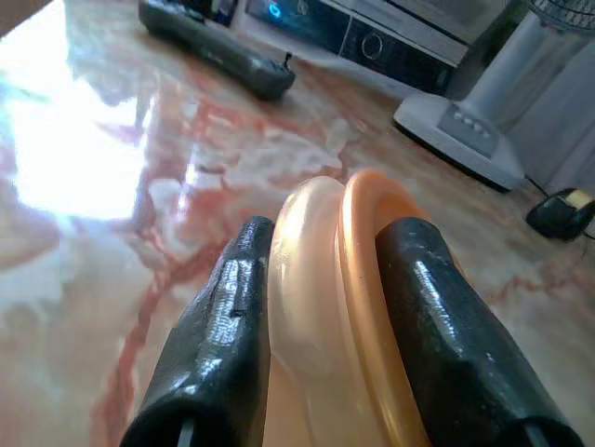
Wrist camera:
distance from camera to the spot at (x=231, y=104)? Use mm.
350 millimetres.
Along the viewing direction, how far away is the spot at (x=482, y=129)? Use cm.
52.5 centimetres.
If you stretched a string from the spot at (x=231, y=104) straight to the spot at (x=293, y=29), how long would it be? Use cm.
36.9 centimetres.
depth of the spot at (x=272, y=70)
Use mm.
376 millimetres.
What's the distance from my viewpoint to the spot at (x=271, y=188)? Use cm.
26.8 centimetres.
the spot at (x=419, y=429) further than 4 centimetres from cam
Yep.
